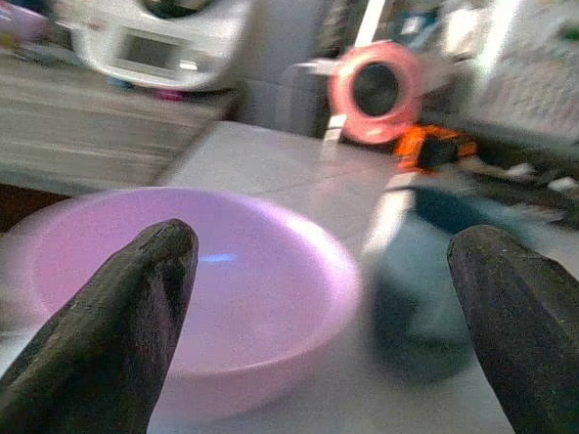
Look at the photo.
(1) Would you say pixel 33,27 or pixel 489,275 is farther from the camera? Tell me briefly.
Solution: Probably pixel 33,27.
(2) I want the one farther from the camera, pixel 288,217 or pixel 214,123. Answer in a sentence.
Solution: That would be pixel 214,123.
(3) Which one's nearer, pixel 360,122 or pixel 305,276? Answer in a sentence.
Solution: Pretty sure it's pixel 305,276.
